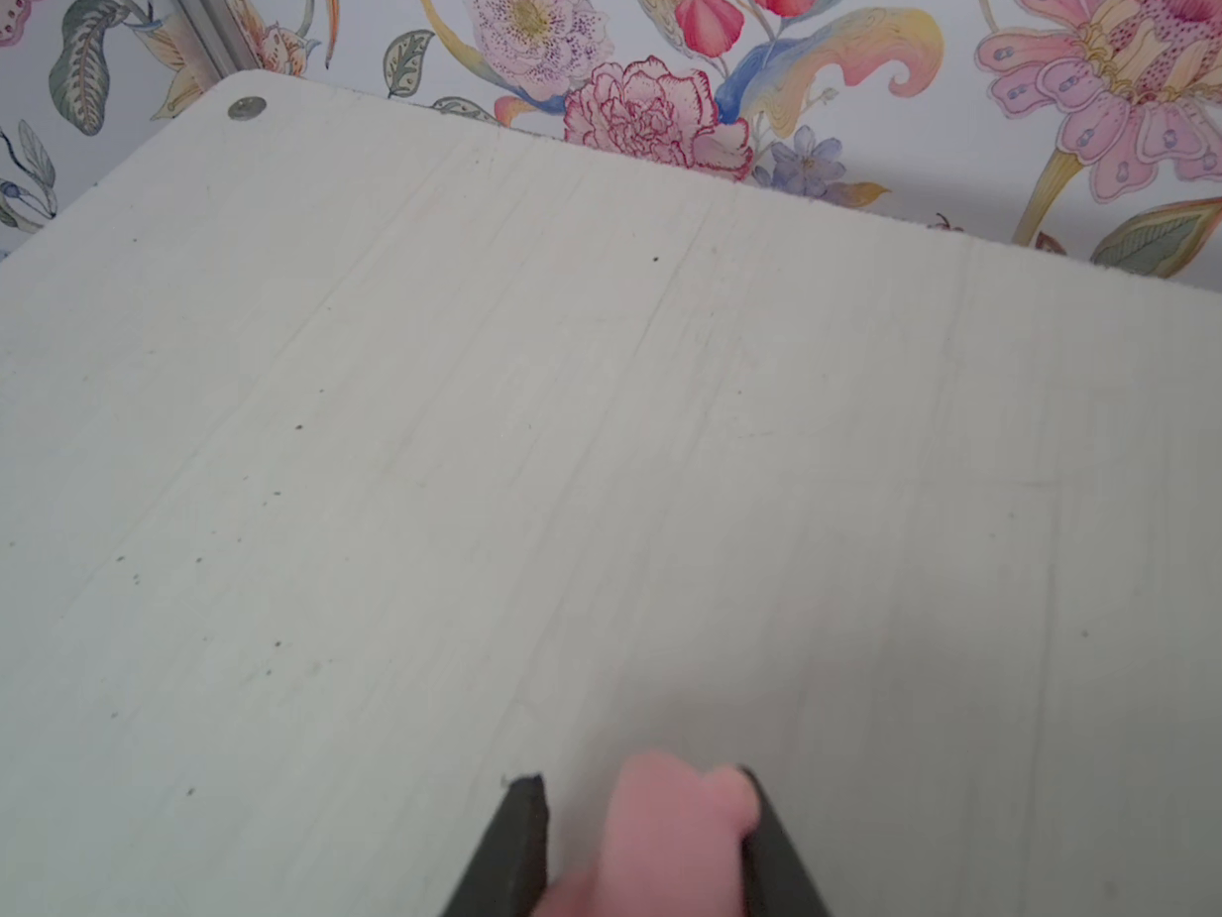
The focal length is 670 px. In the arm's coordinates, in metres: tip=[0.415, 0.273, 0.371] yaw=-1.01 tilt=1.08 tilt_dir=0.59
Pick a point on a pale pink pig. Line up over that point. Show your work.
Pale pink pig: pixel (656, 875)
Where the gripper would land: (623, 817)
Offset right in the picture ≈ 0.005 m
Offset up in the picture ≈ -0.008 m
Picture right, in the arm's axes = (cos(yaw), sin(yaw)) = (cos(-1.01), sin(-1.01)) = (0.532, -0.847)
Picture up, in the arm's axes = (-sin(yaw), cos(yaw)) = (0.847, 0.532)
Move = offset right × picture right + offset up × picture up = 0.005 × (0.532, -0.847) + (-0.008) × (0.847, 0.532) = (-0.004, -0.008) m
New position = tip + move = (0.415, 0.273) + (-0.004, -0.008) = (0.411, 0.265) m
Distance to move = √((-0.004)² + (-0.008)²) = 0.009 m
Lined up before the move (within 0.02 m)? 0.009 < 0.02, so yes
